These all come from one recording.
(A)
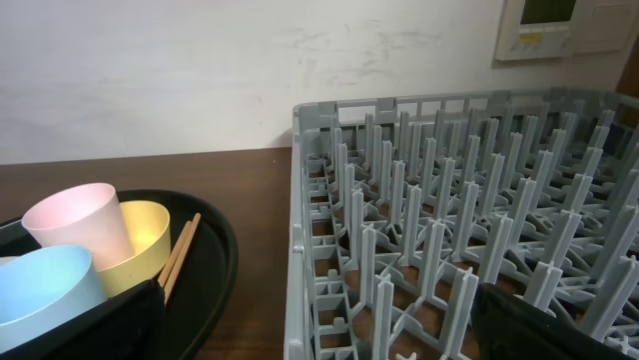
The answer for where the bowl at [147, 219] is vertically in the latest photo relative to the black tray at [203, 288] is up.
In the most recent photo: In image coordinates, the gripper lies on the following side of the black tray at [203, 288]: right.
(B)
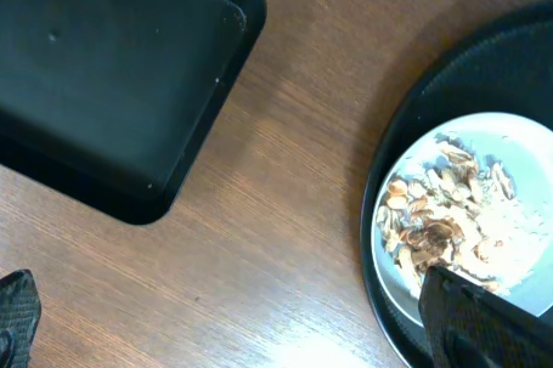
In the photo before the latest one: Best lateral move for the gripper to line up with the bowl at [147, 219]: left.
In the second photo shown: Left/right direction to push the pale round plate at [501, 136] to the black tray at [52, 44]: left.
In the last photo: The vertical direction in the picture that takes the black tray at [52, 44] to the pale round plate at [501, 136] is down.
